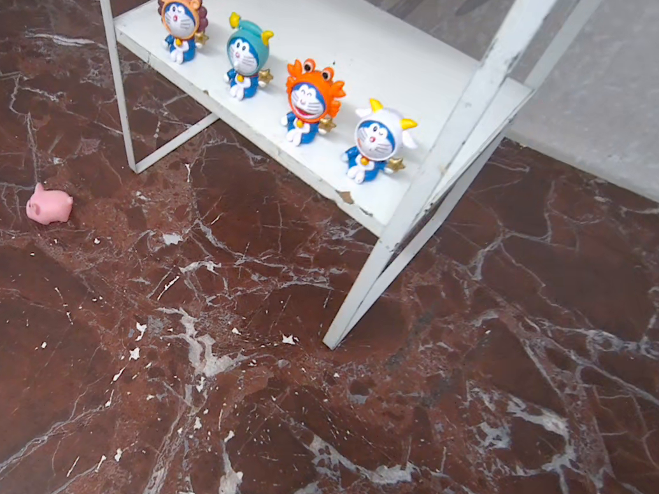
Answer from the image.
Now determine: point x=215, y=158 or point x=474, y=490, which is farther from the camera?
point x=215, y=158
Please give distance of point x=289, y=270 from point x=151, y=254. Answer in cm.
14.3
Quick one: depth of point x=151, y=254 (cm)?
41.5
Of point x=375, y=257 and point x=289, y=270, which one is farther from the camera?
point x=289, y=270
Report the depth value at point x=431, y=52. Answer in cm.
40.4
Need depth of point x=157, y=336 from the camera. Answer in cm.
37.1
How far are point x=157, y=336 and point x=431, y=52 from each other (cm)?
33.2
Distance from point x=215, y=158 to point x=375, y=257 (cm)?
28.8
